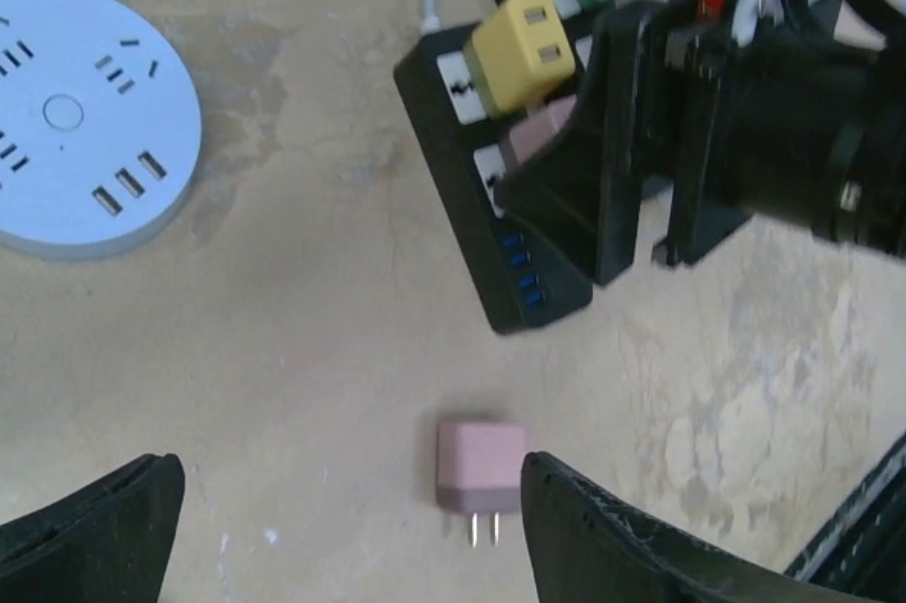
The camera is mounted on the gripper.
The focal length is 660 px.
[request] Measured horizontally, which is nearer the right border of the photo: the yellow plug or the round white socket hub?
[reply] the yellow plug
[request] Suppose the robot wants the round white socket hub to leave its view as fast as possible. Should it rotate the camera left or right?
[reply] right
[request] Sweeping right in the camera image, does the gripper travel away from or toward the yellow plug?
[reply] toward
